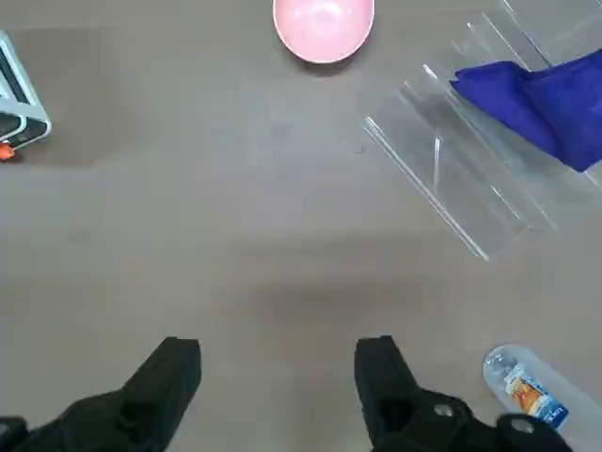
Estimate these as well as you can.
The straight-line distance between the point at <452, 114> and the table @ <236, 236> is 38.3 cm.
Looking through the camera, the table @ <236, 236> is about 58.1 cm away.
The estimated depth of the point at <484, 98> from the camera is 44.5 cm.
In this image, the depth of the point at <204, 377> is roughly 61.5 cm.
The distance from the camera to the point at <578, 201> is 56.5 cm.
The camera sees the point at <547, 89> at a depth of 40.5 cm.
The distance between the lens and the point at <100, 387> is 62.0 cm.
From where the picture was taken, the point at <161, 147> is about 56.4 cm away.
